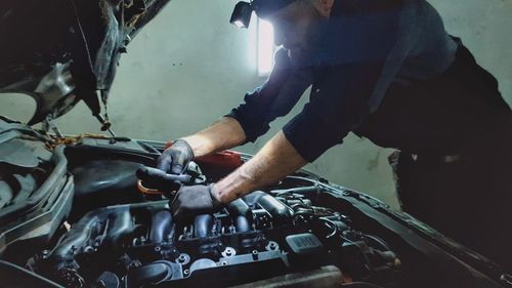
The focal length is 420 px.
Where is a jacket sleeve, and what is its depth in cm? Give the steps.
Location: (333, 109)
Opposite edges: (297, 151), (374, 63)
Span in the image = sqrt((374 - 297)**2 + (151 - 63)**2) = 117 px
Real span ~ 30.6 cm
Distance = focal length * real span / span in the image = 420 * 30.6 / 117 = 109.8 cm
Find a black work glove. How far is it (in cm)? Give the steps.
Location: (194, 202)
Opposite edges: (171, 208), (215, 198)
Span in the image = sqrt((215 - 171)**2 + (208 - 198)**2) = 45 px
Real span ~ 12.3 cm
Distance = focal length * real span / span in the image = 420 * 12.3 / 45 = 114.8 cm
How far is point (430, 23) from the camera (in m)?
1.153
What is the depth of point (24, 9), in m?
0.986
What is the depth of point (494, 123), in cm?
126.5
